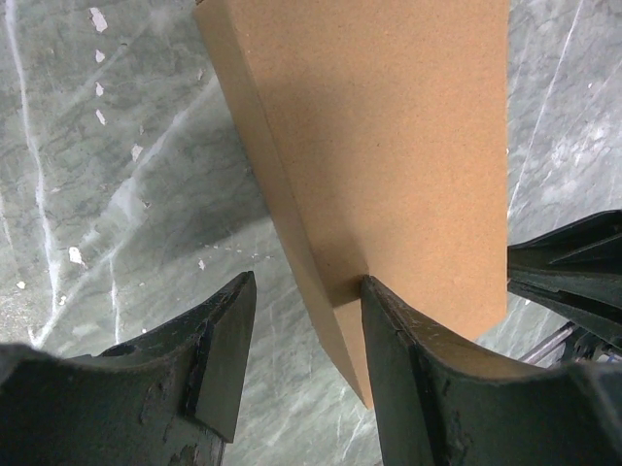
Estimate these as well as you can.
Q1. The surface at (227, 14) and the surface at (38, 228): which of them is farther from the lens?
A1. surface at (38, 228)

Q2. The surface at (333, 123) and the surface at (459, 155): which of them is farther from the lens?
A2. surface at (459, 155)

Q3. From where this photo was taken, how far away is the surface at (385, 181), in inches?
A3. 5.4

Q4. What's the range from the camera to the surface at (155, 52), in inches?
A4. 5.3

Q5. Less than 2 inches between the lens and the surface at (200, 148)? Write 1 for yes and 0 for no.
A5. 0

